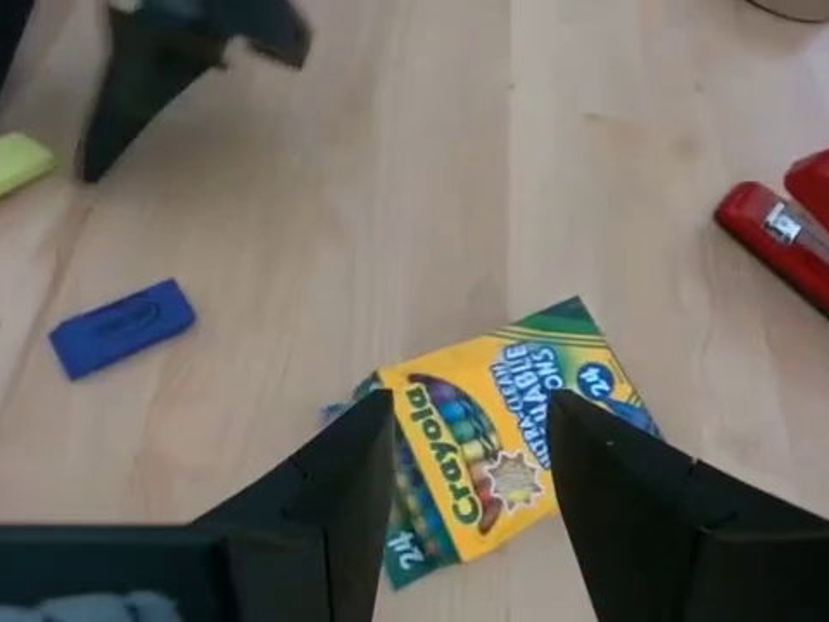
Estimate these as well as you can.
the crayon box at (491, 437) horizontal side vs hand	right
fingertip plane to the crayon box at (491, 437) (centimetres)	7.9
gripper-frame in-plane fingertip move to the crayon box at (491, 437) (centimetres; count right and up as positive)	(1.6, -5.8)
